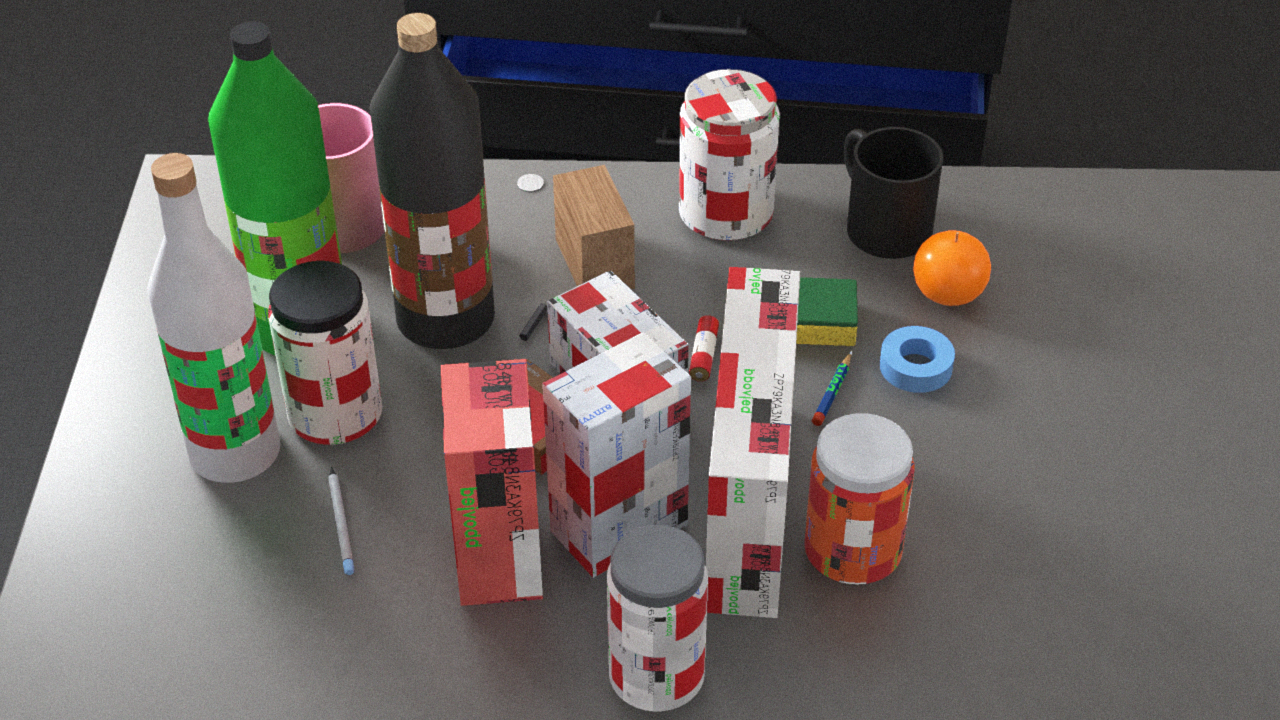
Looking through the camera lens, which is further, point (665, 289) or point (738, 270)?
point (665, 289)

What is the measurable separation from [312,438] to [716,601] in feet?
1.23

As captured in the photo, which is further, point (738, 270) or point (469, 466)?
point (738, 270)

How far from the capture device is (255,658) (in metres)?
1.46

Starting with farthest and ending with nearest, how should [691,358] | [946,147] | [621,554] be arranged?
[946,147], [691,358], [621,554]

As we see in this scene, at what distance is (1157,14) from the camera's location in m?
3.15

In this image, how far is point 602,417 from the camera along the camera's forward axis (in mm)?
1402

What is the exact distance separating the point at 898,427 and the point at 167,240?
0.56 m

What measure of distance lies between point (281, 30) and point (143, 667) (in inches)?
72.97

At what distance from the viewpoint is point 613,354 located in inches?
57.02

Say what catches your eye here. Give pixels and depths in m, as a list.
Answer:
- box (617,448): 1.429 m

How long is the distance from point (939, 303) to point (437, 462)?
0.47 meters

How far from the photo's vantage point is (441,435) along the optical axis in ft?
5.32

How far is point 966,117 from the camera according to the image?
2573 mm

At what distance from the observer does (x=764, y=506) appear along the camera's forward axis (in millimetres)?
1395

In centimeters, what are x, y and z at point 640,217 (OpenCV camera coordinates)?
(0.0, -13.4, 182.0)

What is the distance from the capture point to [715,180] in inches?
68.54

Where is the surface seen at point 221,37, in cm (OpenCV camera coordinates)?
(-67.3, -51.9, 311.6)
